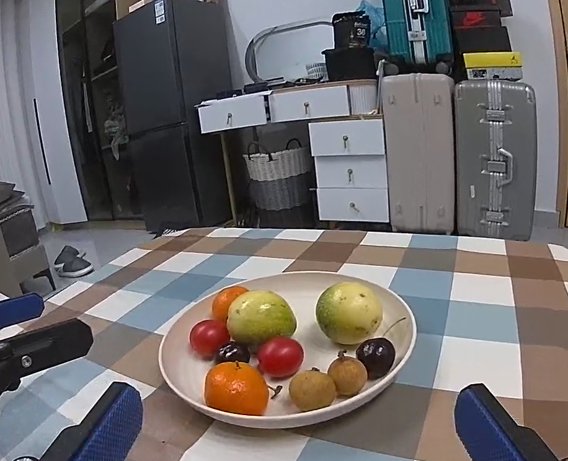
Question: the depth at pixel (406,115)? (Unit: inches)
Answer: Approximately 84.3 in.

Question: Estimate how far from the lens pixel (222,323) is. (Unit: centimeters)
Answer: About 33.2 cm.

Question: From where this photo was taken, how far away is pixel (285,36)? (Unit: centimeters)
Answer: Roughly 264.9 cm from the viewpoint.

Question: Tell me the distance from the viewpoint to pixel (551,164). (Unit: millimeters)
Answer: 2063 mm, roughly.

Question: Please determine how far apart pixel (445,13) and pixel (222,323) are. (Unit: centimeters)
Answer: It comes to 241.6 cm.

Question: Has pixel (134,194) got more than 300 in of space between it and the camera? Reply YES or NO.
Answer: NO

